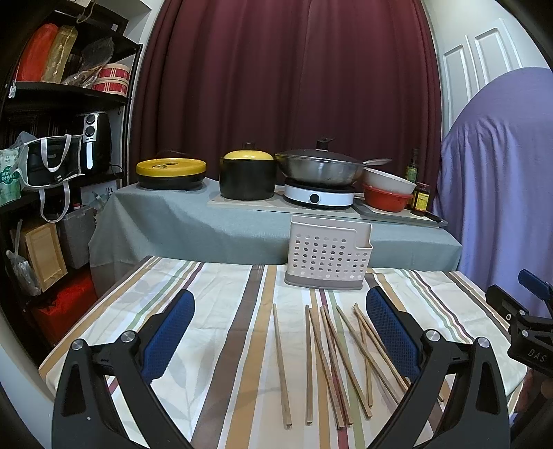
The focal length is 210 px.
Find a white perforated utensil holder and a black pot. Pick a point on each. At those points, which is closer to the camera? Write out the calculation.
White perforated utensil holder: at (329, 253), depth ≈ 43.6 cm
Black pot: at (248, 172), depth ≈ 68.6 cm
Comparison: 43.6 < 68.6
Closer: white perforated utensil holder
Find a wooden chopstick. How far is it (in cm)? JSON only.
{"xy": [287, 409], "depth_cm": 19.2}
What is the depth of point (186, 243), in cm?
63.2
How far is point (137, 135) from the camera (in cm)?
89.9
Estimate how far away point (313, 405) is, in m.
0.197
